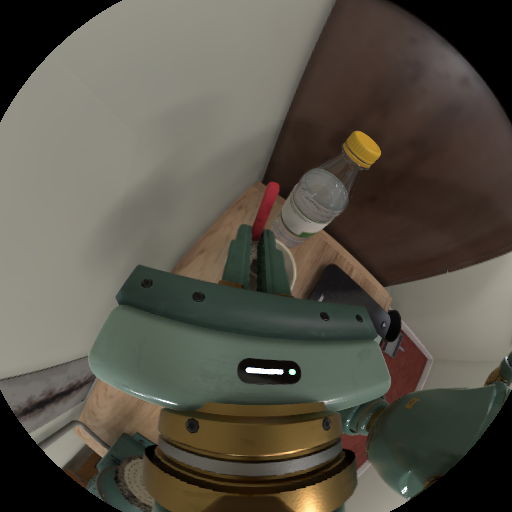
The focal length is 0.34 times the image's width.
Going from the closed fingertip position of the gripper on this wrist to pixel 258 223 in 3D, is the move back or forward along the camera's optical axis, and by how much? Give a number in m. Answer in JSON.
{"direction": "back", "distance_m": 0.019}

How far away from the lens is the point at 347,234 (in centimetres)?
32.7

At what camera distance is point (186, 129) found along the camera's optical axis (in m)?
0.096

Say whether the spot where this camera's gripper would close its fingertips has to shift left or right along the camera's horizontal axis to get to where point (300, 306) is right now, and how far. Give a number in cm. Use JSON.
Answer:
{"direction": "right", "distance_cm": 1.9}

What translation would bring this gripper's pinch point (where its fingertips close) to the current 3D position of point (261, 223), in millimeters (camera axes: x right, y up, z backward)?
(5, 8, 19)

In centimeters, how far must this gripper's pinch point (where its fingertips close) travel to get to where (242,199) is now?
18.3

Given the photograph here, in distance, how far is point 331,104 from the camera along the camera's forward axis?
0.148 meters

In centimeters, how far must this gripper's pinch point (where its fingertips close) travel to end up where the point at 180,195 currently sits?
8.5

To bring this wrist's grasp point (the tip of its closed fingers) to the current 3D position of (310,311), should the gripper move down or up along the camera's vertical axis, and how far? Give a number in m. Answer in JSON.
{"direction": "down", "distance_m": 0.039}

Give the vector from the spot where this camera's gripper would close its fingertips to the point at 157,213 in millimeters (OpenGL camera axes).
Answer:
(-90, 22, 12)

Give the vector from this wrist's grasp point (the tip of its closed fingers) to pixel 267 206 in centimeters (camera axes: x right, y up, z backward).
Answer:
(0.9, 1.7, 3.5)

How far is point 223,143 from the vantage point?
149 mm

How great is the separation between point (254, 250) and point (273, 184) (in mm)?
79

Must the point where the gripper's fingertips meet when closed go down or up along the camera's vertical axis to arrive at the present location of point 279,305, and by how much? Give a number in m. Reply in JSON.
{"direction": "down", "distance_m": 0.036}

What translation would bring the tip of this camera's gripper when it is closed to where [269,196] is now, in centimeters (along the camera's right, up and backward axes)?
(1.0, 2.2, 4.3)

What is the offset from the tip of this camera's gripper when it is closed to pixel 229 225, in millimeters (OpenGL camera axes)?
(-44, 35, -140)

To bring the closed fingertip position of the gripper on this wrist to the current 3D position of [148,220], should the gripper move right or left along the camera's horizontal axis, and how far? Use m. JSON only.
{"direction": "left", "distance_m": 0.095}

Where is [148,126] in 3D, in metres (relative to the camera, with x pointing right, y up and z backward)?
(-0.063, 0.076, -0.068)
